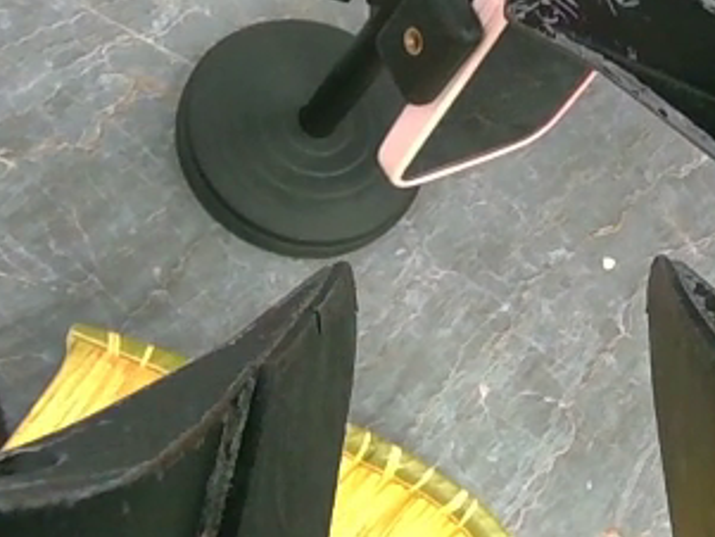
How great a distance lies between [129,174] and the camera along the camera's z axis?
405 mm

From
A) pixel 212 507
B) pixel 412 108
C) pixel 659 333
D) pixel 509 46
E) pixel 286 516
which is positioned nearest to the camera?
pixel 212 507

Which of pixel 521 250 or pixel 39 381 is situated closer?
pixel 39 381

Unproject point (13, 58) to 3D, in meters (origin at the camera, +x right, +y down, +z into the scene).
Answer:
(-0.140, -0.088, 0.402)

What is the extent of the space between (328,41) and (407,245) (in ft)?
0.335

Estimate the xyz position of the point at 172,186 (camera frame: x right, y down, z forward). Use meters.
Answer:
(-0.077, -0.035, 0.408)

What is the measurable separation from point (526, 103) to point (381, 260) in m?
0.154

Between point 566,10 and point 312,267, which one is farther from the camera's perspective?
point 312,267

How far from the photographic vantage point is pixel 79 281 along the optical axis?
0.388 meters

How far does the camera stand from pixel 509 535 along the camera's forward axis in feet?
1.231

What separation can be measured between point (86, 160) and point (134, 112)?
0.029 meters

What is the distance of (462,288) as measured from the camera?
17.23 inches

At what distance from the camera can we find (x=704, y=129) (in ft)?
0.516

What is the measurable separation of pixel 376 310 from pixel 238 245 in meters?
0.066

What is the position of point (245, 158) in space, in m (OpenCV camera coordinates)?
(-0.046, -0.047, 0.404)

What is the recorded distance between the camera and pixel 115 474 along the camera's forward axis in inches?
3.07

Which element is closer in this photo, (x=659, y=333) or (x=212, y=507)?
(x=212, y=507)

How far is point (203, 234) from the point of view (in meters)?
0.408

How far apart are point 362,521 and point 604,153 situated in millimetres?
230

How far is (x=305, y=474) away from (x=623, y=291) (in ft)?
1.231

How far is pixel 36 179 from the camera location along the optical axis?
393mm

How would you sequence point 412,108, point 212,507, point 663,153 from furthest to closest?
point 663,153 → point 412,108 → point 212,507

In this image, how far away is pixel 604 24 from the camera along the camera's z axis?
6.94 inches
